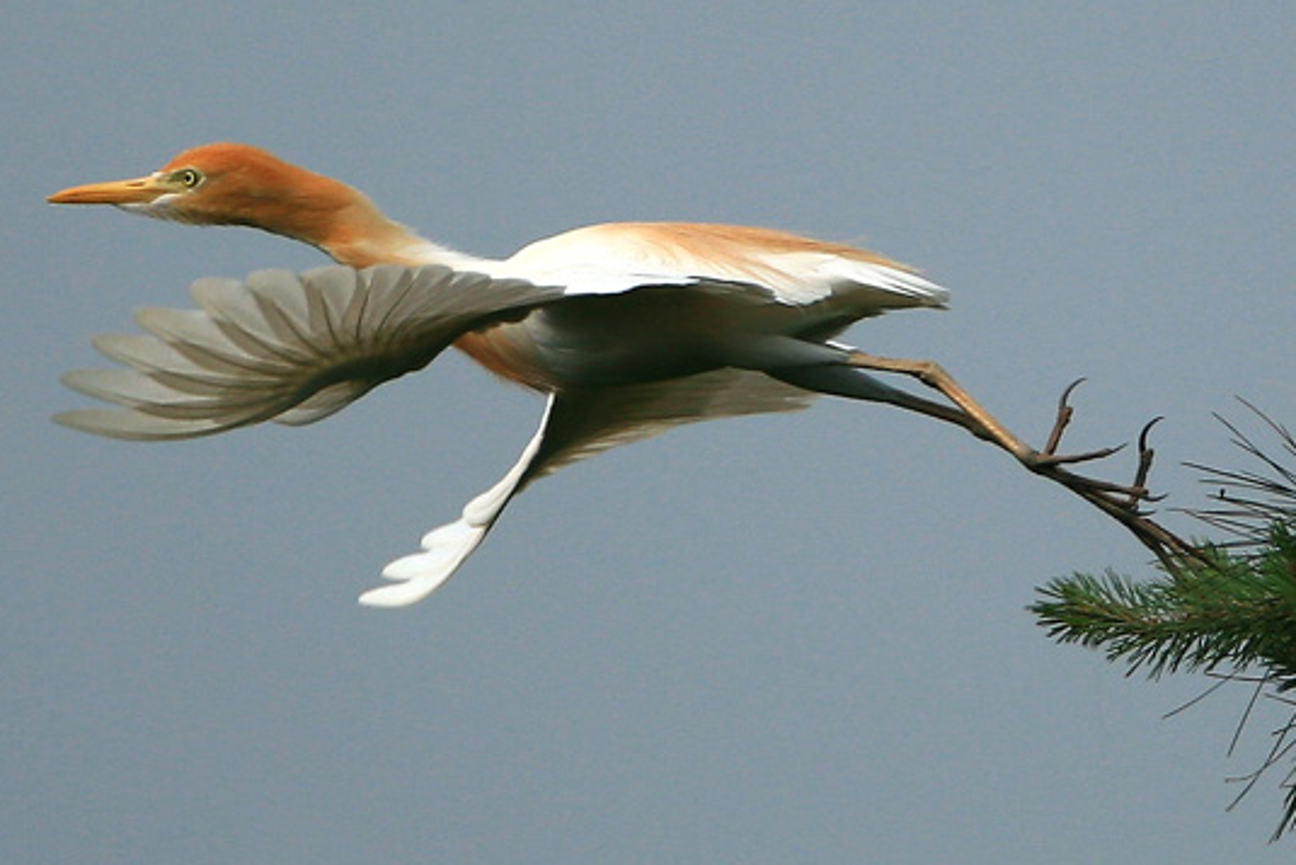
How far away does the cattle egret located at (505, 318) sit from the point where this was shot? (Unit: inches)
52.8 inches
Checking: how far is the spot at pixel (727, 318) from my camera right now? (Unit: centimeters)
140.1 centimeters
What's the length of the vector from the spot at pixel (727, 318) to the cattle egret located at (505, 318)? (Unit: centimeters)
10.8 centimeters
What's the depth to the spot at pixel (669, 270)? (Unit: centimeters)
135.7 centimeters
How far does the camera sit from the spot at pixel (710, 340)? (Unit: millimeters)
1403 millimeters
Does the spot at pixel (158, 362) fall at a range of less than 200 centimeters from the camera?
yes
